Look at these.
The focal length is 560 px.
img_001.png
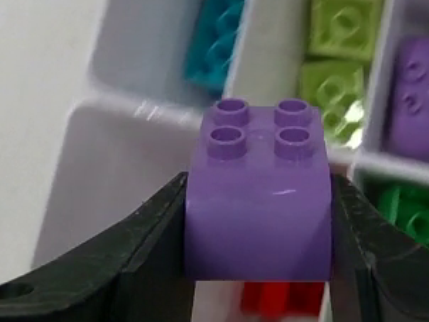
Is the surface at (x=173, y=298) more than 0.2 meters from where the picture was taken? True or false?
false
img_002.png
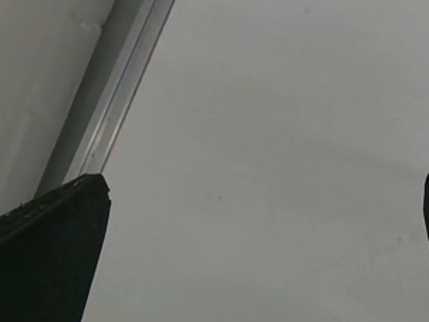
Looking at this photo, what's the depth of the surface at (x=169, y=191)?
0.36 meters
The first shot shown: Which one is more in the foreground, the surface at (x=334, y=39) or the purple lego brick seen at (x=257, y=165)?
the purple lego brick seen at (x=257, y=165)
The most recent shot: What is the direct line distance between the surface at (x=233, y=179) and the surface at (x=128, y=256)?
0.08 meters
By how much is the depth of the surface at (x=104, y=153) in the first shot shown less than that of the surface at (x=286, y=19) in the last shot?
0.14 meters
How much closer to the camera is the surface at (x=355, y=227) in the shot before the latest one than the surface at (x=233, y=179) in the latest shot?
0.24 meters
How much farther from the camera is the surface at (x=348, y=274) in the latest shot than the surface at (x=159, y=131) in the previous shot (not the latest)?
0.08 meters
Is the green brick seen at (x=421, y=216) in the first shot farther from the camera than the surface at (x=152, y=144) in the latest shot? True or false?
false
